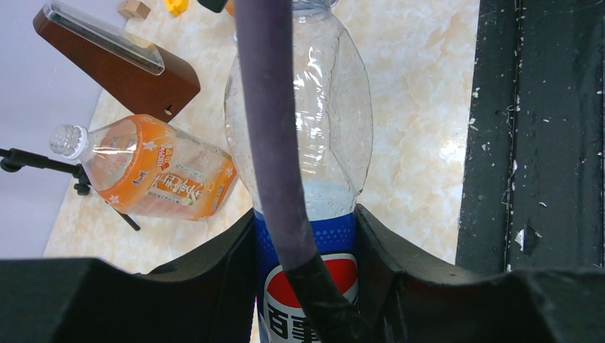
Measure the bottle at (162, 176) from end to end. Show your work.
Physical size ≈ 18.9 cm
Edges: (58, 128), (220, 203)
Size in pixels = √((220 - 58)² + (203 - 128)²) = 179 px
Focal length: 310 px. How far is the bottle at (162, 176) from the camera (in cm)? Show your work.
Depth = focal length · physical size / size in pixels = 310 · 18.9 / 179 = 32.7 cm
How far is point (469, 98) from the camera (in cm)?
31.7
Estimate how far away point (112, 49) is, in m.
0.412
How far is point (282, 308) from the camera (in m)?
0.105
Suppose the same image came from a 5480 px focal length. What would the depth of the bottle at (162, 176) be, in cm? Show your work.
Depth = focal length · physical size / size in pixels = 5480 · 18.9 / 179 = 578.6 cm
